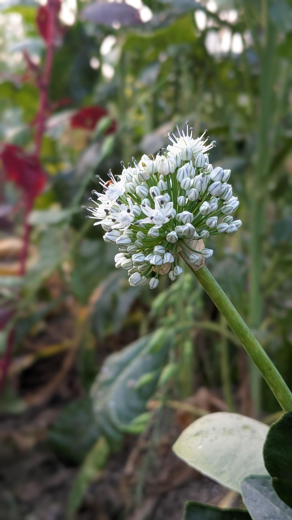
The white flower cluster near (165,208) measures 7.0cm across.
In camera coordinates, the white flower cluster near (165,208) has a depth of 31.9cm.
